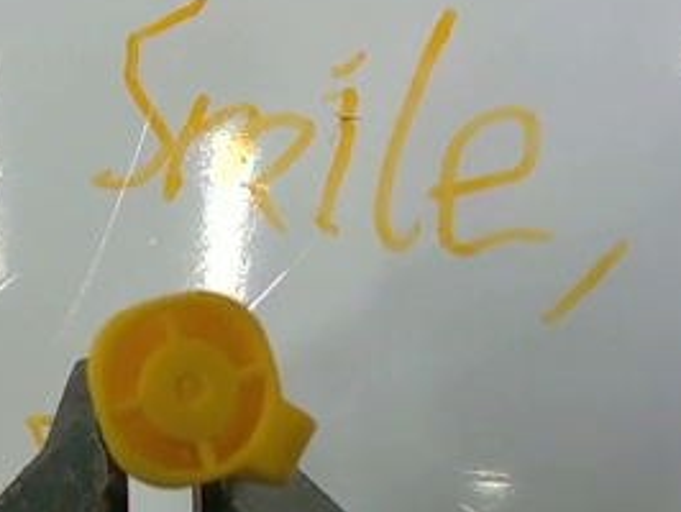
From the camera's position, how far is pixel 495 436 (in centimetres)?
19.9

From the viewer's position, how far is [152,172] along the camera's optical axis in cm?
21.4

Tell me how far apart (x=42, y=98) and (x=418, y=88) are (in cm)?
8.5

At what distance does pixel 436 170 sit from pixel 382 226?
15mm

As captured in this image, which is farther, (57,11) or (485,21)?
(57,11)

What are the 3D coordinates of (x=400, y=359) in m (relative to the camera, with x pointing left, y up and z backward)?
(-0.011, -0.021, -0.203)

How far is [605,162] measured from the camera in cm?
18.9

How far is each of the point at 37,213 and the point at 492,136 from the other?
0.335 ft

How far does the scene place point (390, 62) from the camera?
7.80 inches

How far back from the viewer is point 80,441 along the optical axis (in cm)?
10.7

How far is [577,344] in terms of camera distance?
19.3cm

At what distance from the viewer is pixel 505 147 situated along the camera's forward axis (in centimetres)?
19.4

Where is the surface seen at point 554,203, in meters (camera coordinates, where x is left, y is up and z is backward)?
(-0.038, 0.010, -0.192)

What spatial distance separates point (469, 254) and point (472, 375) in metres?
0.02

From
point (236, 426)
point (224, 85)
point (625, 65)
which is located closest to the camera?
point (236, 426)

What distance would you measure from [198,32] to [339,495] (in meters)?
0.10

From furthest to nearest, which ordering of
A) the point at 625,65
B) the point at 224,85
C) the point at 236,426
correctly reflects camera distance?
the point at 224,85
the point at 625,65
the point at 236,426

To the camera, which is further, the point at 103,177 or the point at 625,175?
the point at 103,177

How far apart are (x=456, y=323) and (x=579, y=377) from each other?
0.02 meters

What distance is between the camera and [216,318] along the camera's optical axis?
0.297 feet

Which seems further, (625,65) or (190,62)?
(190,62)

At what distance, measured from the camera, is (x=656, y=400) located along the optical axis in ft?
0.62

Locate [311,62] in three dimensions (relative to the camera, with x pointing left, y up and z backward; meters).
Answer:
(0.006, 0.039, -0.202)
